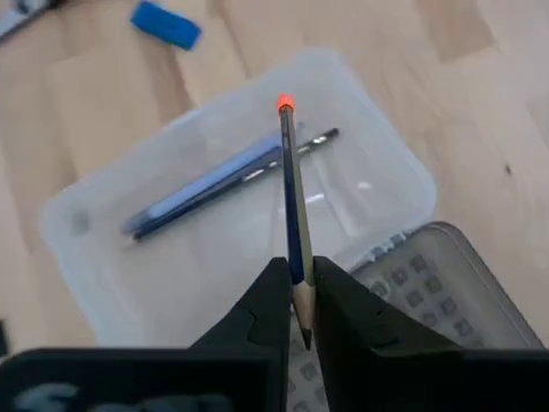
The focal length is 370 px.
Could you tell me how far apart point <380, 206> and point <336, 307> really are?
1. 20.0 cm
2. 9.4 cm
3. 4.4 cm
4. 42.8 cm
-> 1
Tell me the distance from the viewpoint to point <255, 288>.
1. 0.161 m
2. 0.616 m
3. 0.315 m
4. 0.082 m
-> 4
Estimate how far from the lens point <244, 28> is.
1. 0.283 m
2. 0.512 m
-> 1
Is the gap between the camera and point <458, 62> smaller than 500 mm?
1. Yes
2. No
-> 1
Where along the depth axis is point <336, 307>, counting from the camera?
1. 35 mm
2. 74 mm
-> 2
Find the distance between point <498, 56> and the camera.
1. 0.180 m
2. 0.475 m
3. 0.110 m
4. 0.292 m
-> 4
